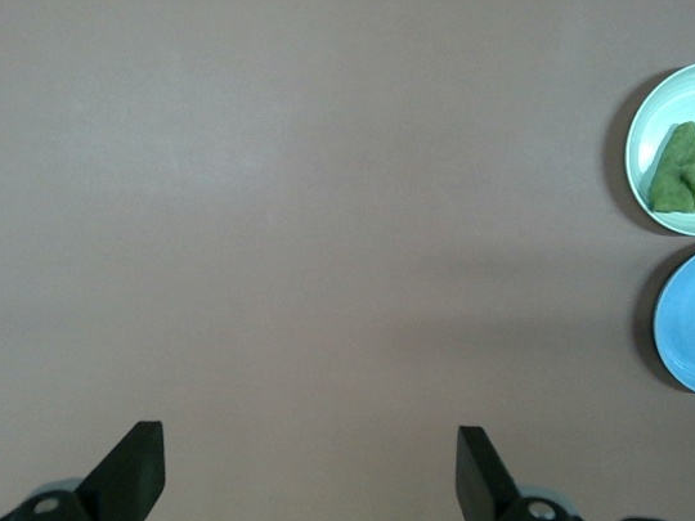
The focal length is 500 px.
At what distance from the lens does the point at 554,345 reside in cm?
62.8

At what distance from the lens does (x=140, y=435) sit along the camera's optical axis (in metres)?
0.14

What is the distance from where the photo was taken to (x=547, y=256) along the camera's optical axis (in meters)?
0.61

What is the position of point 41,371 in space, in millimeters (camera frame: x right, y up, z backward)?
(-390, -141, -627)

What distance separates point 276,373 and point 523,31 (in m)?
0.51

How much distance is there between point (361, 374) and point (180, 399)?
0.23 meters

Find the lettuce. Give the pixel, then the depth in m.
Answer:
(686, 173), 0.583 m

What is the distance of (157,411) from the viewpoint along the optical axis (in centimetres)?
63.5

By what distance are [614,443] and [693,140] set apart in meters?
0.39

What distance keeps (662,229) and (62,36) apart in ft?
2.47

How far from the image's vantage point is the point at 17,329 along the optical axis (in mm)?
620

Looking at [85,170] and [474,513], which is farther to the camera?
[85,170]

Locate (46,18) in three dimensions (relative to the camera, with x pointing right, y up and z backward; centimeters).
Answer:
(-34.9, 28.1, -57.0)

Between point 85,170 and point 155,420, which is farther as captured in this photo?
point 155,420

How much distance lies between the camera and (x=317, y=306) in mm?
618

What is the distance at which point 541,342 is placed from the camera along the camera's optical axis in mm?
627

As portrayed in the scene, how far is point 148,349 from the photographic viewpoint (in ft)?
2.05

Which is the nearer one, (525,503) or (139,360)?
(525,503)
